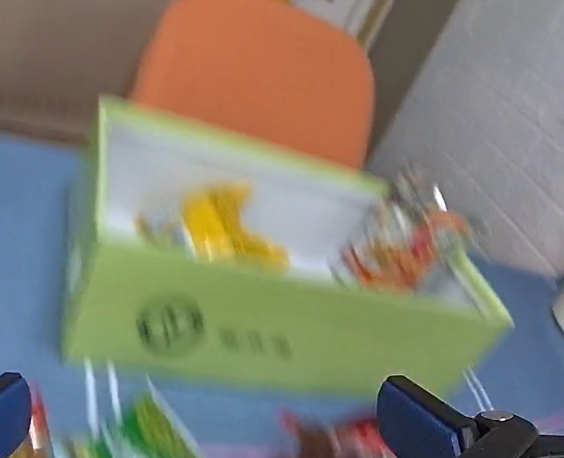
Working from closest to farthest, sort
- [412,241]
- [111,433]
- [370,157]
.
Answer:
[111,433] → [412,241] → [370,157]

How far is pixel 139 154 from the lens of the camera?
0.41 metres

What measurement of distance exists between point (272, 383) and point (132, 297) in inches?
4.70

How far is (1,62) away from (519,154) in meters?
0.84

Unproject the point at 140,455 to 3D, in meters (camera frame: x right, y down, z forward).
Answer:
(-0.062, 0.103, 0.242)

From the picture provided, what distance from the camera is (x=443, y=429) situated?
0.11m

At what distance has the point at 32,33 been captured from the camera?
72.5 cm

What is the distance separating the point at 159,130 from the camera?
1.323 ft

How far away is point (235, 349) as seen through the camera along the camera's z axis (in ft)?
1.08

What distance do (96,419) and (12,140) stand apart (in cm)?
28.0

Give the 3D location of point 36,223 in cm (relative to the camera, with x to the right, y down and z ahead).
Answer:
(-17.2, -0.4, 38.2)

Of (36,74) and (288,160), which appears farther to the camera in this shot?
(36,74)

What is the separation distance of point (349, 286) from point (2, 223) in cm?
23.5

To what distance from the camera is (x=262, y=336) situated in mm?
330

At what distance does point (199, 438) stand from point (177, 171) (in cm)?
20.2

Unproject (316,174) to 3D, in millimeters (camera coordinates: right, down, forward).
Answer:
(28, -44, 465)

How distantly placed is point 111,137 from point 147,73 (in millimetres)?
350

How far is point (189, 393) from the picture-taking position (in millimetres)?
326

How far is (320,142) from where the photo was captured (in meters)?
0.84

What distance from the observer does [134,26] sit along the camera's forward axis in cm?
78.6

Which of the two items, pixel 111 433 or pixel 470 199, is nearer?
pixel 111 433

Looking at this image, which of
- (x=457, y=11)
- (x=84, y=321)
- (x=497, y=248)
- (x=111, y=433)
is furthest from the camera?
(x=457, y=11)
